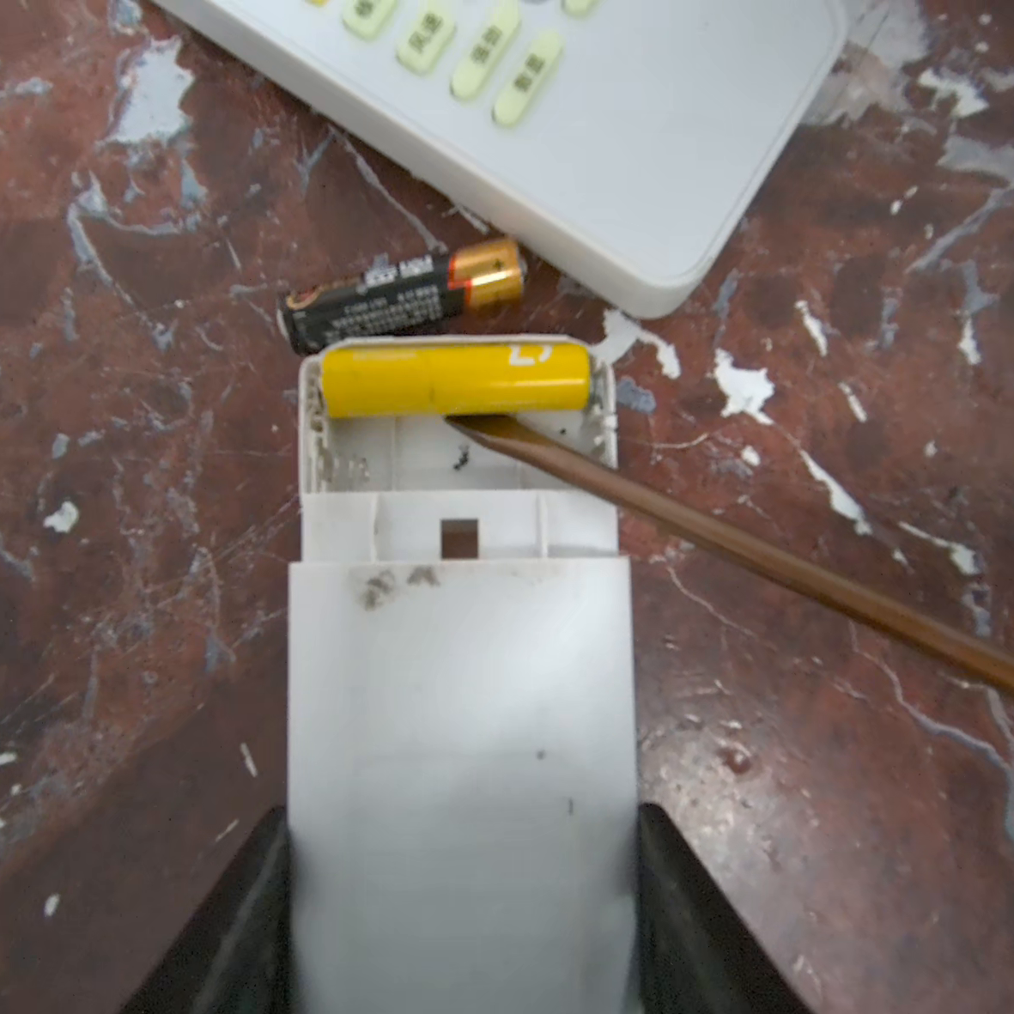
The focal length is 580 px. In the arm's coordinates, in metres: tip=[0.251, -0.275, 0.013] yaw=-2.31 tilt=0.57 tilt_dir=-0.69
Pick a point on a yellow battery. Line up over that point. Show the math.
Yellow battery: pixel (456, 379)
Spot straight below the gripper: (468, 847)
Offset right in the picture ≈ -0.001 m
Offset up in the picture ≈ 0.069 m
Picture right, in the arm's axes = (cos(yaw), sin(yaw)) = (cos(-2.31), sin(-2.31)) = (-0.674, -0.739)
Picture up, in the arm's axes = (-sin(yaw), cos(yaw)) = (0.739, -0.674)
Move = offset right × picture right + offset up × picture up = -0.001 × (-0.674, -0.739) + 0.069 × (0.739, -0.674) = (0.052, -0.046) m
Target = tip + move = (0.251, -0.275) + (0.052, -0.046) = (0.303, -0.321) m
Length of the move = √(0.052² + (-0.046)²) = 0.069 m
Lined up before the move (within 0.02 m)? 0.069 ≥ 0.02, so no
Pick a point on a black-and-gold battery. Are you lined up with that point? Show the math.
Black-and-gold battery: pixel (400, 288)
Spot straight below the gripper: (468, 847)
Offset right in the picture ≈ -0.011 m
Offset up in the picture ≈ 0.086 m
Picture right, in the arm's axes = (cos(yaw), sin(yaw)) = (cos(-2.31), sin(-2.31)) = (-0.674, -0.739)
Picture up, in the arm's axes = (-sin(yaw), cos(yaw)) = (0.739, -0.674)
Move = offset right × picture right + offset up × picture up = -0.011 × (-0.674, -0.739) + 0.086 × (0.739, -0.674) = (0.071, -0.050) m
Target = tip + move = (0.251, -0.275) + (0.071, -0.050) = (0.322, -0.325) m
Length of the move = √(0.071² + (-0.050)²) = 0.087 m
Lined up (within 0.02 m)? 0.087 ≥ 0.02, so no
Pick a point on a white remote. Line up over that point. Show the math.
White remote: pixel (458, 695)
Spot straight below the gripper: (468, 847)
Offset right in the picture ≈ -0.001 m
Offset up in the picture ≈ 0.025 m
Picture right, in the arm's axes = (cos(yaw), sin(yaw)) = (cos(-2.31), sin(-2.31)) = (-0.674, -0.739)
Picture up, in the arm's axes = (-sin(yaw), cos(yaw)) = (0.739, -0.674)
Move = offset right × picture right + offset up × picture up = -0.001 × (-0.674, -0.739) + 0.025 × (0.739, -0.674) = (0.019, -0.016) m
Target = tip + move = (0.251, -0.275) + (0.019, -0.016) = (0.270, -0.291) m
Length of the move = √(0.019² + (-0.016)²) = 0.025 m
Lined up before the move (within 0.02 m)? 0.025 ≥ 0.02, so no
